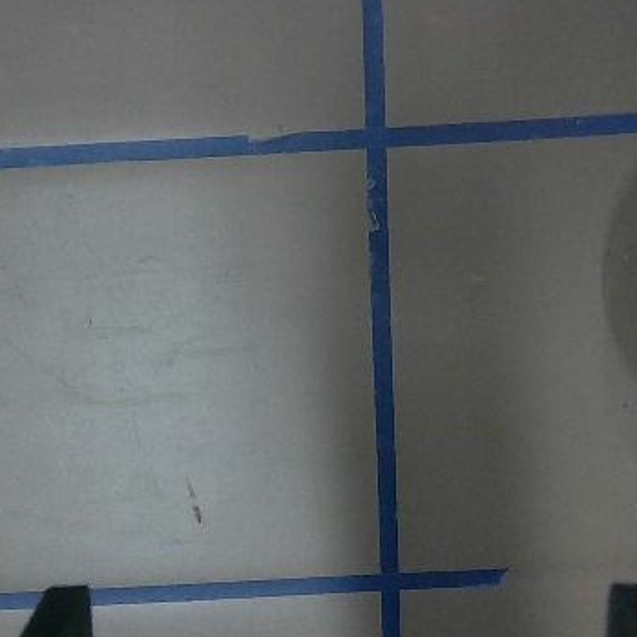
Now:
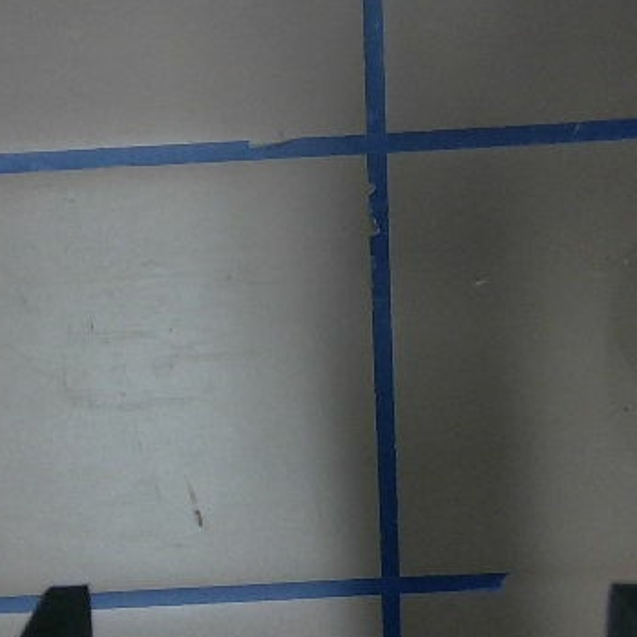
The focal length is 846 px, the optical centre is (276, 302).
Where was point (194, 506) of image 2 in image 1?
[193, 502]
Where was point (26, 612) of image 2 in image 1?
[25, 609]
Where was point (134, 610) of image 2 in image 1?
[133, 607]
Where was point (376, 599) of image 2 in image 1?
[376, 595]
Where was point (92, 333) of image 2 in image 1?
[90, 329]
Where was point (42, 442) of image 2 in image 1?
[41, 438]
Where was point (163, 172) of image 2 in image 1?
[161, 167]
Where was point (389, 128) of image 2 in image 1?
[388, 123]
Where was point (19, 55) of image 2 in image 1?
[16, 50]
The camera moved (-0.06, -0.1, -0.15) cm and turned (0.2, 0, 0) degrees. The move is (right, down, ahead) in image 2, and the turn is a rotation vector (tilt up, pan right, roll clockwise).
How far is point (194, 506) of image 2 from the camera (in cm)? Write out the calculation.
Match in image 1: (193, 502)
Lens distortion: small
Corrected for the turn = (193, 502) rotated by (-0.2, 0, 0) degrees = (193, 505)
Parallax in x = 193 - 194 = -1 px, too small to triangulate
Estimated depth: about 45.7 cm
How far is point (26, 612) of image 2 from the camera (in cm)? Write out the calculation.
Match in image 1: (25, 609)
Lens distortion: small
Corrected for the turn = (25, 609) rotated by (-0.2, 0, 0) degrees = (25, 612)
Parallax in x = 25 - 26 = -1 px, too small to triangulate
Estimated depth: about 46.7 cm
